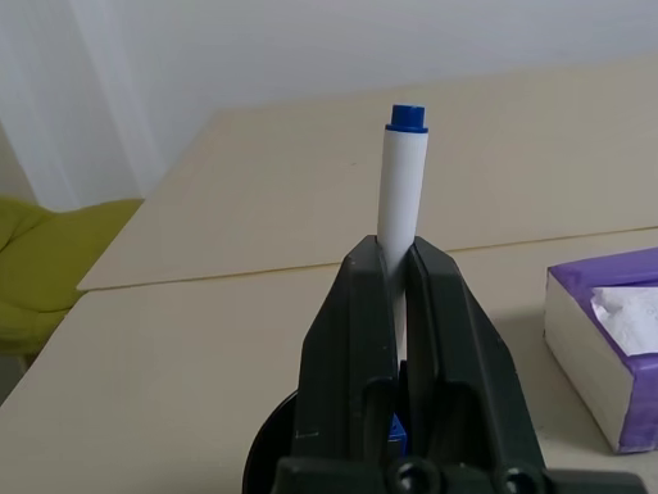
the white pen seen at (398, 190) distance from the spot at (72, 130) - 1266 millimetres
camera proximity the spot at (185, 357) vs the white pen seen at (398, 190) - The white pen seen at (398, 190)
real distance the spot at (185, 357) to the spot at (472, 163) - 352 millimetres
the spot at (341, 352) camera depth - 88 millimetres
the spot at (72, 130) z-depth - 1191 millimetres
